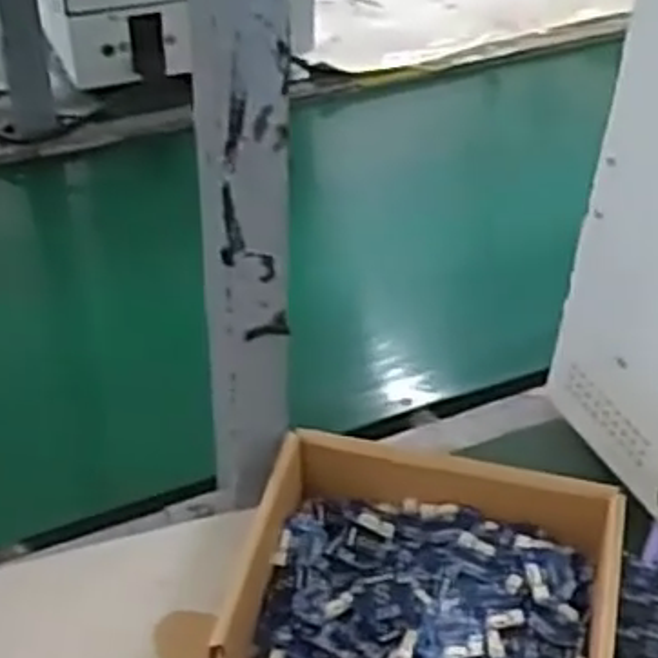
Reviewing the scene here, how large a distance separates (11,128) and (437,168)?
0.554m

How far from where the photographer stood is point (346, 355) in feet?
4.068

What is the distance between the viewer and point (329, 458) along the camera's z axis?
545 millimetres

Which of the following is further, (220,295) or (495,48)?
(495,48)

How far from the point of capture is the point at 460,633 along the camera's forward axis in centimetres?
47.0

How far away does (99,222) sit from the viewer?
0.994m

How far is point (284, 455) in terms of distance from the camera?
528 mm

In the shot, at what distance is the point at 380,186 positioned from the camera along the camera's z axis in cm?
127.2

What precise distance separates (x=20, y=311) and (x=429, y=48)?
1.516 feet

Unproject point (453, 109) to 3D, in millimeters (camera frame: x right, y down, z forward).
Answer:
(146, -254, 1270)

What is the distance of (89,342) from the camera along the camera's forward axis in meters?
1.037

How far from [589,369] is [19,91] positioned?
20.78 inches

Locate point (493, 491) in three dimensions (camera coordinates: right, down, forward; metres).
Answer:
(0.082, 0.082, 0.531)

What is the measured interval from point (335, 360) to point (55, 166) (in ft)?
1.414

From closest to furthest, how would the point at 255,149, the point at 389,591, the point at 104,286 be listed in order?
the point at 255,149 < the point at 389,591 < the point at 104,286

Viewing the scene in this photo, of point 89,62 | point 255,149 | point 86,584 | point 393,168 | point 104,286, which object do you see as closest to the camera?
point 255,149

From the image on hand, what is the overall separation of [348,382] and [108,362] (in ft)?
1.006

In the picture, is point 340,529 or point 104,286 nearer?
point 340,529

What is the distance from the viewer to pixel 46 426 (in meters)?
1.072

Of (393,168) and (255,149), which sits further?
(393,168)

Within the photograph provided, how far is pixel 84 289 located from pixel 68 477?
0.206 m

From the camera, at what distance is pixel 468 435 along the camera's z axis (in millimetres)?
635

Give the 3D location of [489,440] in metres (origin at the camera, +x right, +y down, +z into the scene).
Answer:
(0.096, 0.067, 0.633)
